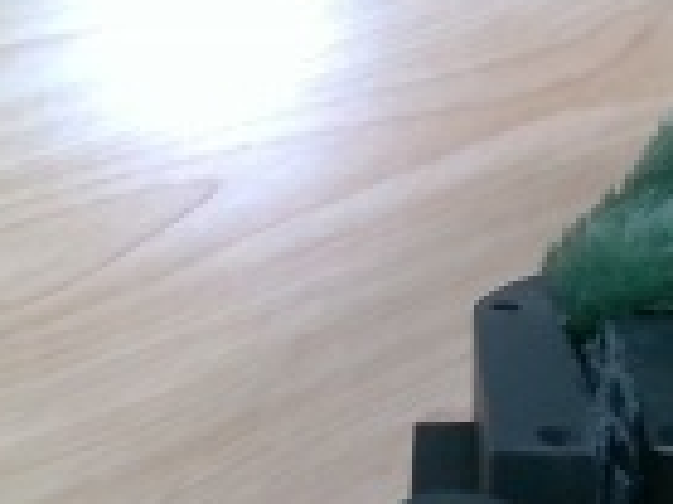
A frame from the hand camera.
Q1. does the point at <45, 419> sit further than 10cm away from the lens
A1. Yes

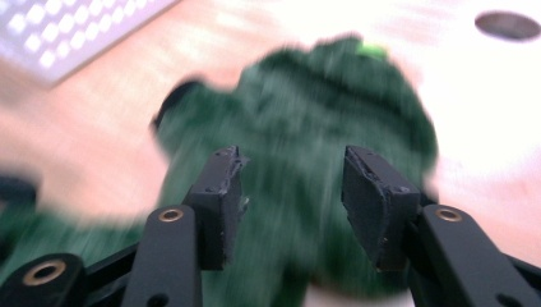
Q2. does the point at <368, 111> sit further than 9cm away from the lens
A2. Yes

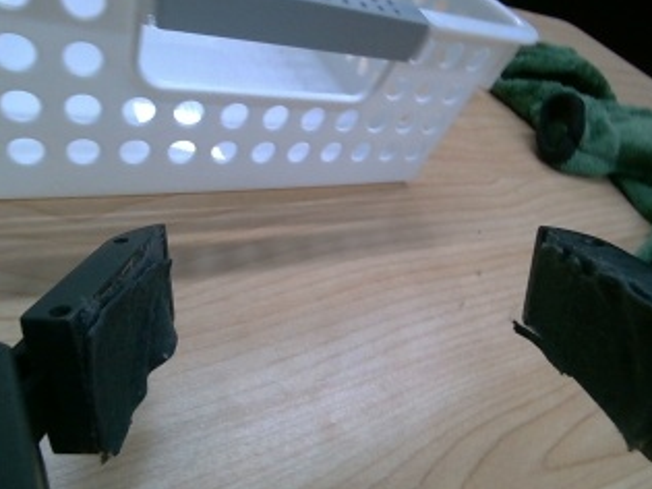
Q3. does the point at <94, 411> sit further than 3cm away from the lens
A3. Yes

